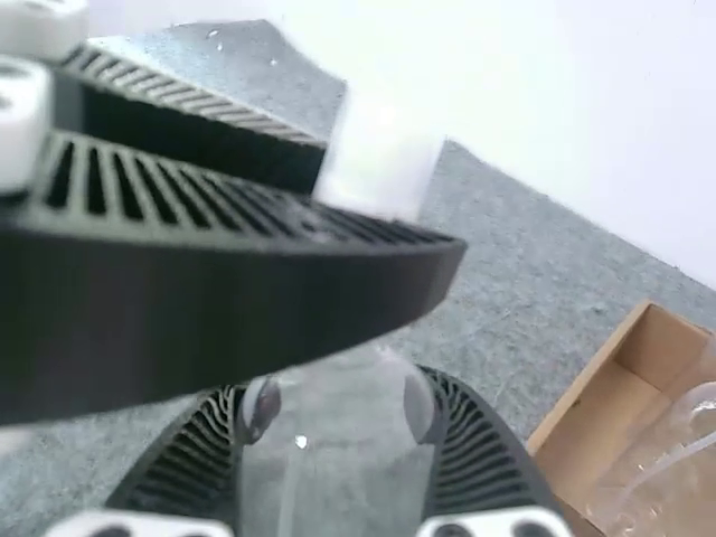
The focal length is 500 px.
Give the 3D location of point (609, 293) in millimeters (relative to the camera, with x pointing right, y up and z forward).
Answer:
(188, -19, 396)

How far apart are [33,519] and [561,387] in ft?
0.930

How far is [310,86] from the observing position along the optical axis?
600mm

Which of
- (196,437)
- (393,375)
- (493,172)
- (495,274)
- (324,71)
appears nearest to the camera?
(196,437)

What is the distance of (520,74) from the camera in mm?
460

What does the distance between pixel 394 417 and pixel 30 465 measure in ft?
0.651

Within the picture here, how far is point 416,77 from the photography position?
21.10 inches

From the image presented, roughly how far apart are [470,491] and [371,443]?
0.108ft

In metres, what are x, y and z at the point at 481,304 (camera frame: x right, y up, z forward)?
(0.081, -0.026, 0.362)

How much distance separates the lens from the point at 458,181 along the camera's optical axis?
49.0cm

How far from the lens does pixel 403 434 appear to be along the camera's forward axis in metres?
0.111

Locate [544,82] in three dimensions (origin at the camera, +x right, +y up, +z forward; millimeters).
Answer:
(155, 165, 448)

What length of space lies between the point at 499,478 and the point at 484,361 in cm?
24.3

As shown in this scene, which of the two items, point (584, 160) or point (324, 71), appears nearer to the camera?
point (584, 160)

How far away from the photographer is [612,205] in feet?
1.456

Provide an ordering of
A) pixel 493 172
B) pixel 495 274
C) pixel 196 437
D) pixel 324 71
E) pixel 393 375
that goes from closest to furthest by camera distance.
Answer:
pixel 196 437 → pixel 393 375 → pixel 495 274 → pixel 493 172 → pixel 324 71

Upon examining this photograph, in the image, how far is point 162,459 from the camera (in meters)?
0.086

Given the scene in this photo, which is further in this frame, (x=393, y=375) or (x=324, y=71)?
(x=324, y=71)

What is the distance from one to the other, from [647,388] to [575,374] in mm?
58

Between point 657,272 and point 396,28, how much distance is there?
35.2 cm

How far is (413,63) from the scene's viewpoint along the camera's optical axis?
21.02 inches

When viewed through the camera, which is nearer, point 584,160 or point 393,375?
point 393,375

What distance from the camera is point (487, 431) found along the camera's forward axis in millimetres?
96
